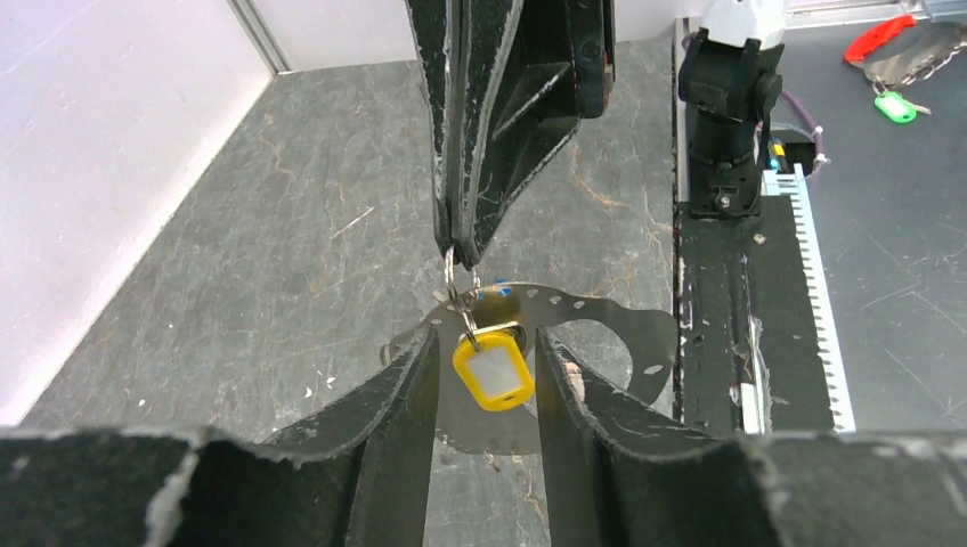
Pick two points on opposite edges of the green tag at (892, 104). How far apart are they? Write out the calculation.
Physical span ≈ 4.8 cm
Edge pixels: (880, 93), (911, 121)
Span in the image = √((911 - 880)² + (121 - 93)²) = 42 px
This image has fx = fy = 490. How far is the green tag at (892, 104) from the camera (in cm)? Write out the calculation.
Distance = focal length × physical span / span in the image = 490 × 4.8 / 42 = 56.0 cm
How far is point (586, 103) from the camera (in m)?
0.185
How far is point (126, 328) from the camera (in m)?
0.610
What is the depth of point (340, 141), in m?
0.748
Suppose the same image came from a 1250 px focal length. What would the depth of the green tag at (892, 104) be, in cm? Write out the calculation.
Distance = focal length × physical span / span in the image = 1250 × 4.8 / 42 = 142.9 cm
